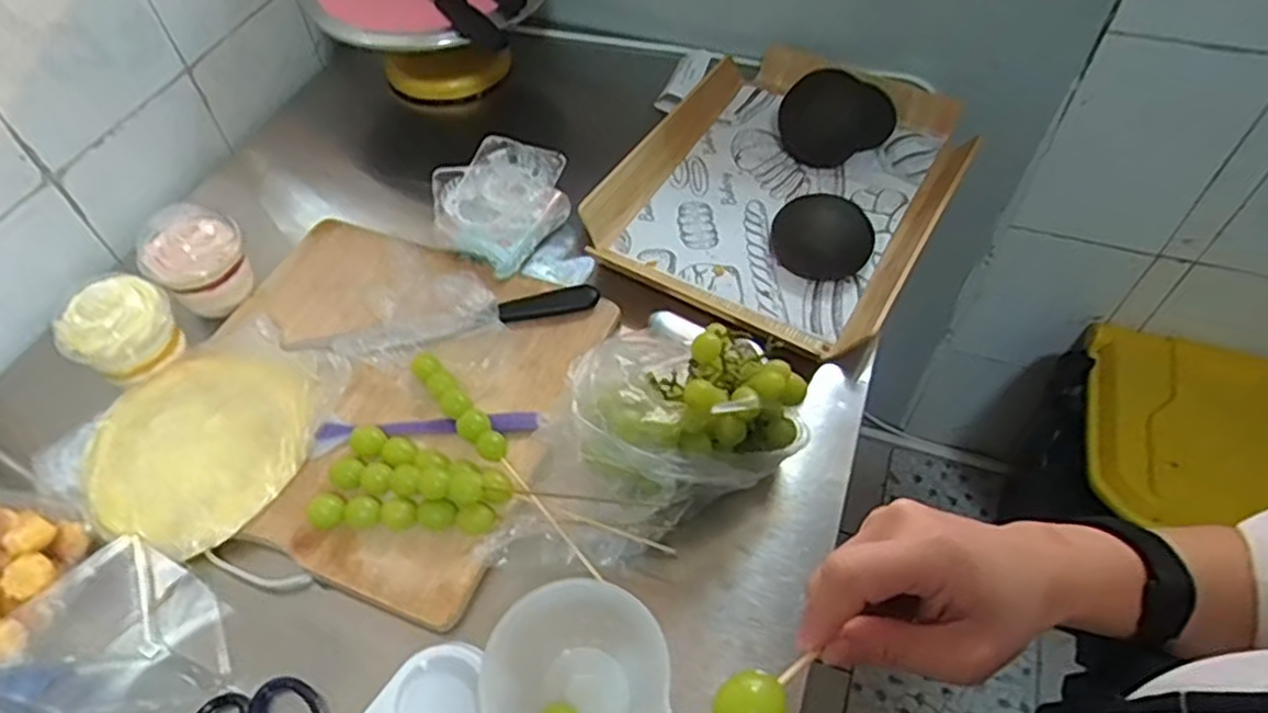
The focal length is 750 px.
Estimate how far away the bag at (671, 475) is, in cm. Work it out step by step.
Edges: (599, 562), (796, 408)
Actual size ≈ 20.2 cm
Apparent size = √((796 − 599)² + (562 − 408)²) = 250 px
Distance from the camera = focal length × actual size / apparent size = 750 × 20.2 / 250 = 60.6 cm
